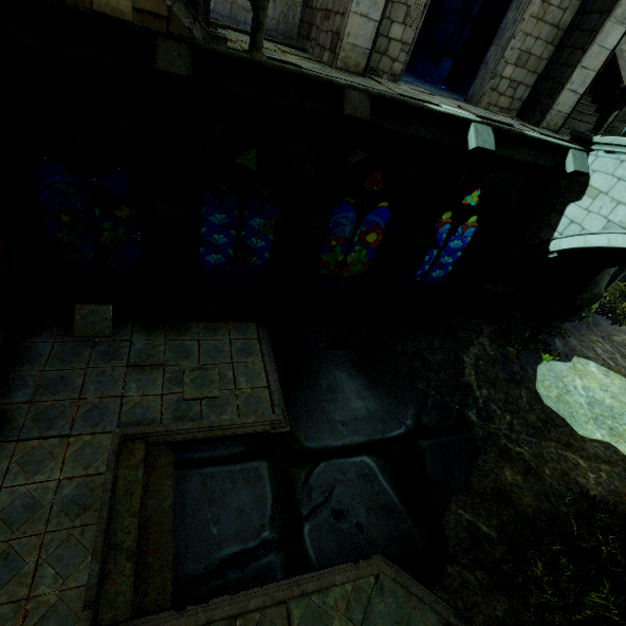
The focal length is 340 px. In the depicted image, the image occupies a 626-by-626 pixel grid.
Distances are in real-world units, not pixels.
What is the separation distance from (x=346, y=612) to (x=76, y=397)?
6364 millimetres

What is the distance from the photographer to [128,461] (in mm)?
6326

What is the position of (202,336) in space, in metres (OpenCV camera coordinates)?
(-2.98, 0.63, 8.96)

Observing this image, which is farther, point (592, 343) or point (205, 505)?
point (592, 343)

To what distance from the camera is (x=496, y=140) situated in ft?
25.9

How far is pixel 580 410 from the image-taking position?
1076 centimetres

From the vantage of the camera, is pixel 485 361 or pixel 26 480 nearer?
pixel 26 480

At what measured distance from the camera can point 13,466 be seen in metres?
5.73

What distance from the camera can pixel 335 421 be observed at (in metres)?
8.49

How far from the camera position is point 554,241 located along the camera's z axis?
9.70 m

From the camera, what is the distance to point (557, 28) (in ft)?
30.3

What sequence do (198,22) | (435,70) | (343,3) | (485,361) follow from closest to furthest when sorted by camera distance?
(198,22)
(343,3)
(485,361)
(435,70)

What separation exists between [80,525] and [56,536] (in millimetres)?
322

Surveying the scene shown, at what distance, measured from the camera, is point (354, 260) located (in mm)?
30546

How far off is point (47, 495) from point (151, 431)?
5.89ft

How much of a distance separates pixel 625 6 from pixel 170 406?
1435cm

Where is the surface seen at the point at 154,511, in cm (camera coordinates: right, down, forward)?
(-282, 351, 600)

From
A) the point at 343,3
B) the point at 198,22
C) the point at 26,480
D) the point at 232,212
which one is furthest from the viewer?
the point at 232,212

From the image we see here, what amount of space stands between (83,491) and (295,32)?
12.5 m

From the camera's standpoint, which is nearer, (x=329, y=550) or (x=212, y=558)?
(x=212, y=558)

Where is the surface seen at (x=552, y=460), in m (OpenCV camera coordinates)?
(6.26, 3.86, 9.18)

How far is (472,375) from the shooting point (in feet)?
34.1

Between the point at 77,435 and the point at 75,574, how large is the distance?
2.29 metres
